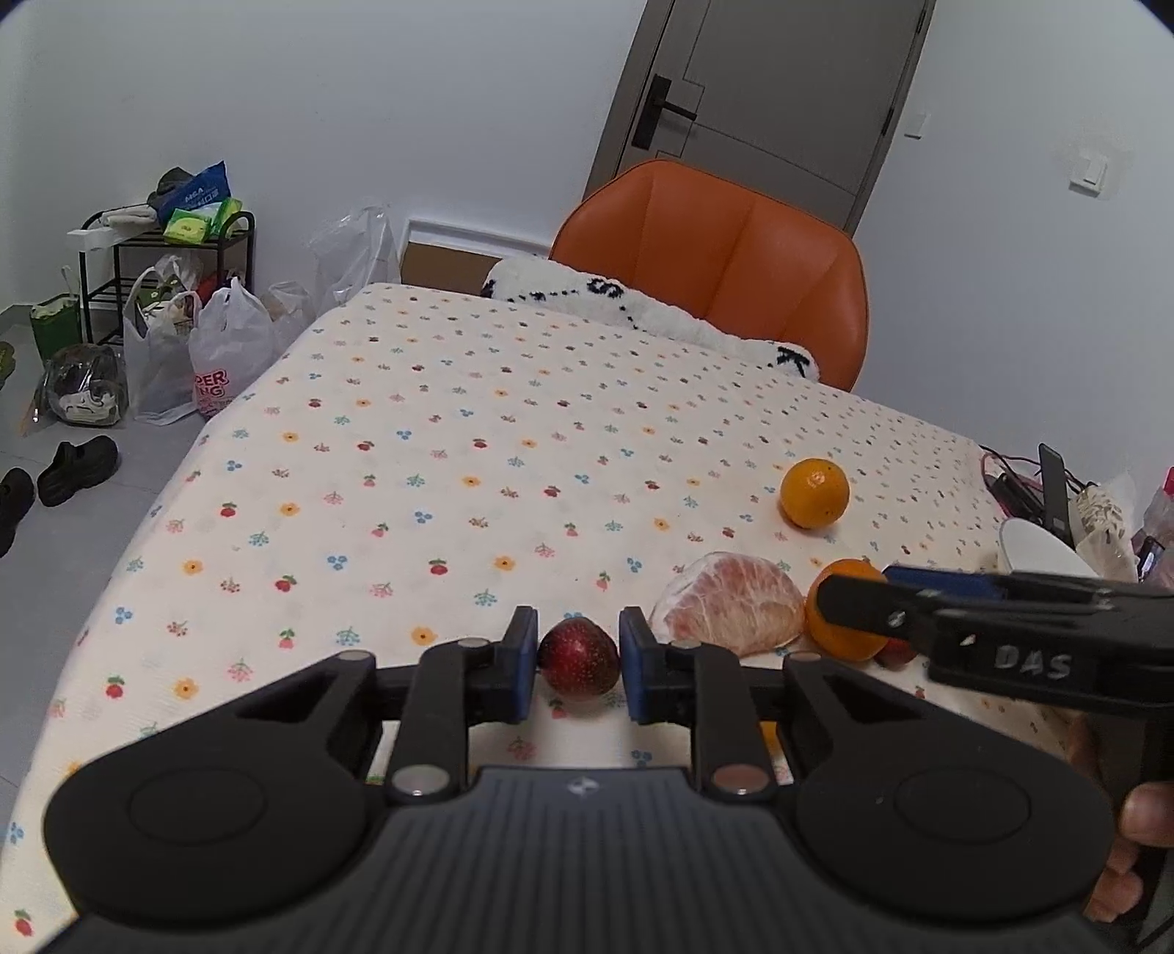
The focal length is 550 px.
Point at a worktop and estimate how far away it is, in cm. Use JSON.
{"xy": [439, 454], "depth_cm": 24.8}
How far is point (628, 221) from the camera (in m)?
0.736
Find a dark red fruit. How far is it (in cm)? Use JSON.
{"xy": [580, 656], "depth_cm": 14.5}
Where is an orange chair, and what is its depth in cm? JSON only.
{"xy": [722, 264], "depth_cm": 76.7}
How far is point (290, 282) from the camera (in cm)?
147.5
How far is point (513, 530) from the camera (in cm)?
22.2
